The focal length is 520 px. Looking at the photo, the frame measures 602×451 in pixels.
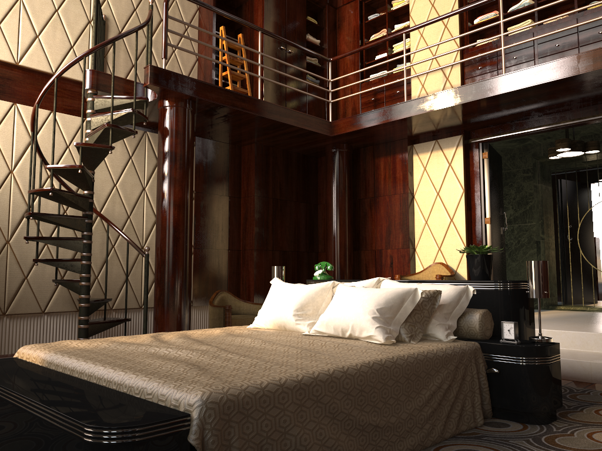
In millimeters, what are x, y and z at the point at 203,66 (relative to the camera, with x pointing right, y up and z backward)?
(-1061, 1740, -5685)

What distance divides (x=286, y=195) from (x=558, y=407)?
13.8ft

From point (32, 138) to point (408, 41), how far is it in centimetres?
422

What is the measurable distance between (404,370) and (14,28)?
14.2 feet

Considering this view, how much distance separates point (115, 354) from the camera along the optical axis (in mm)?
2069

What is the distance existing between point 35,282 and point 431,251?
3.82 m

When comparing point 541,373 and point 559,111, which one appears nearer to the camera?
point 541,373

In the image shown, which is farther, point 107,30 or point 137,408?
point 107,30

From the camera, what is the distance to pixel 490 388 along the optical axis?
8.20 feet

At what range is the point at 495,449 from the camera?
205 centimetres

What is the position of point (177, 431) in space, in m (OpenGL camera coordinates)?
(-0.32, -0.53, -1.34)

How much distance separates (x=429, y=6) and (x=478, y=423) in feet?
15.8

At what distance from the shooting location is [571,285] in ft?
20.8

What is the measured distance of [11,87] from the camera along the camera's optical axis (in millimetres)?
4465

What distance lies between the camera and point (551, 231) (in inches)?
258

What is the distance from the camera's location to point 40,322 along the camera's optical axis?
4.43 metres

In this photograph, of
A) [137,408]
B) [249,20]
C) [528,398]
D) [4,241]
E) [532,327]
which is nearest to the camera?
[137,408]

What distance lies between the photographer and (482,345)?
254 centimetres

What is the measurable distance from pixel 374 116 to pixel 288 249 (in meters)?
1.90

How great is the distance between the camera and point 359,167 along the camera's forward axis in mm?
6203

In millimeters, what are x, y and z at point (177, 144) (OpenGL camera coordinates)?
(-1043, 684, -4413)

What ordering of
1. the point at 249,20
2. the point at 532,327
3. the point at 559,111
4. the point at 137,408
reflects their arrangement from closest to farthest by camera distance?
the point at 137,408, the point at 532,327, the point at 559,111, the point at 249,20

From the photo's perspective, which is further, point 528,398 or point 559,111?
point 559,111
